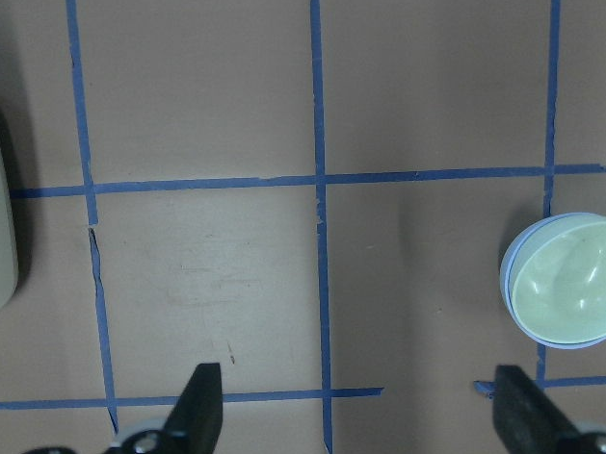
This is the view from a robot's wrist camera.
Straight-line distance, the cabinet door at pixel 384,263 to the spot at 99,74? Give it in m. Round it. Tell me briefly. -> This photo doesn't show any cabinet door.
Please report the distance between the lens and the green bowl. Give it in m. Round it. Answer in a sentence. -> The photo places the green bowl at a depth of 0.46 meters.
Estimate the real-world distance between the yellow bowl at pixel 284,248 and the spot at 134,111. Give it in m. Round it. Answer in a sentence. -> I'd need a view that shows the yellow bowl, and this one doesn't.
